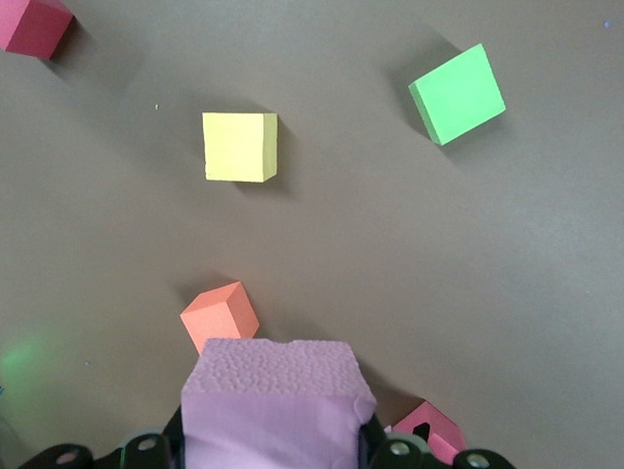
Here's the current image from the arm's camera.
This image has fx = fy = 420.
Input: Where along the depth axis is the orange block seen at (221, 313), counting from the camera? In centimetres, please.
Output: I'd say 46.3cm.
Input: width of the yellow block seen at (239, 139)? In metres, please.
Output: It measures about 0.071m.
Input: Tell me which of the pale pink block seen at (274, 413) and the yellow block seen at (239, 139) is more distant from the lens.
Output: The yellow block is the more distant one.
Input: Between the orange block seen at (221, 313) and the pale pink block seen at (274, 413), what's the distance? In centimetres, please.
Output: ~35.1cm
